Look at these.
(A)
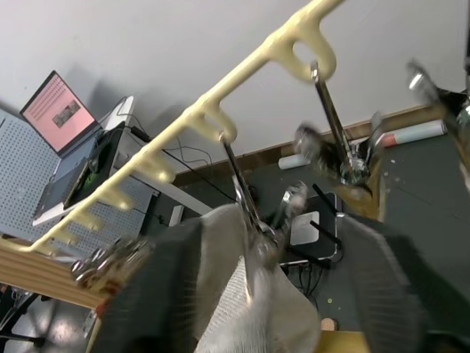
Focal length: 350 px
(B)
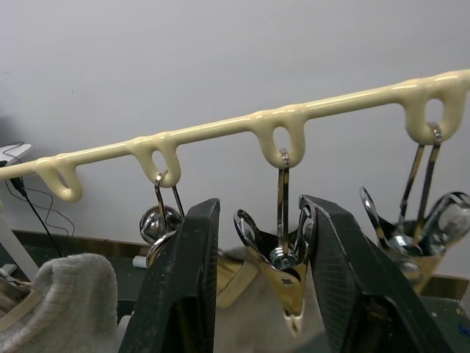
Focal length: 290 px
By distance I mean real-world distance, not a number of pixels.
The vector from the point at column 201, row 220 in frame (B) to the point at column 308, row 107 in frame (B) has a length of 5.9 cm.
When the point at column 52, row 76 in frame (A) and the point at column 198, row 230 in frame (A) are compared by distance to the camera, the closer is the point at column 198, row 230 in frame (A).
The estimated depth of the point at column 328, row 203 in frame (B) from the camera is 9.2 cm.
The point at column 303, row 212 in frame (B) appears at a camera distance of 10.5 cm.
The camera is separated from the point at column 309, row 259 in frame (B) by 9.9 cm.
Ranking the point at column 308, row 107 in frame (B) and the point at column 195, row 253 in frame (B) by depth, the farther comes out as the point at column 308, row 107 in frame (B).
